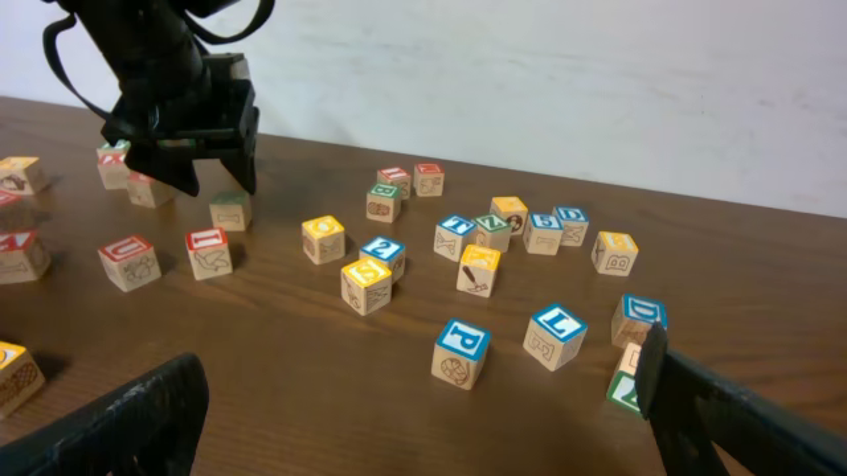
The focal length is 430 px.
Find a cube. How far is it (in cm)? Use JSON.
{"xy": [557, 329], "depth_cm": 30.2}
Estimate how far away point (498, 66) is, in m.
0.546
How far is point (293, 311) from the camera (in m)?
0.339
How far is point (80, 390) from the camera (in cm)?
26.6
